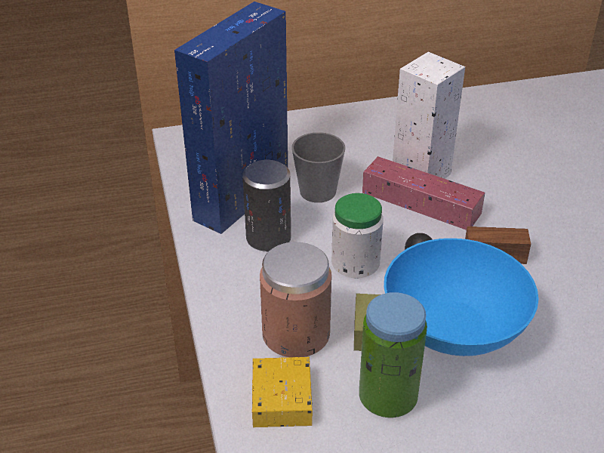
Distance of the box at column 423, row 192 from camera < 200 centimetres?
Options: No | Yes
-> Yes
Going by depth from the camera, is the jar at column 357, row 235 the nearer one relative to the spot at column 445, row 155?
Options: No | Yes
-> Yes
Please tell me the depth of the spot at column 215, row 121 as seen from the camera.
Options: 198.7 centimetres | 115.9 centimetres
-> 115.9 centimetres
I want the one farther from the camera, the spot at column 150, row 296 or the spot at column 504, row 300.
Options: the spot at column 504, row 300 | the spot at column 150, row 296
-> the spot at column 150, row 296
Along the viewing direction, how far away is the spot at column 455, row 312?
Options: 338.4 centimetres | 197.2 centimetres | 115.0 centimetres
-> 115.0 centimetres
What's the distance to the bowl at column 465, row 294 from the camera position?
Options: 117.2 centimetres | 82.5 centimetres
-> 117.2 centimetres
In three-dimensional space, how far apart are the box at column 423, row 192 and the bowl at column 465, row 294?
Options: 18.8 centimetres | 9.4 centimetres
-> 18.8 centimetres
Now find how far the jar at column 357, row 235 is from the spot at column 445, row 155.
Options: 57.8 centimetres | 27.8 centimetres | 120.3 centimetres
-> 27.8 centimetres
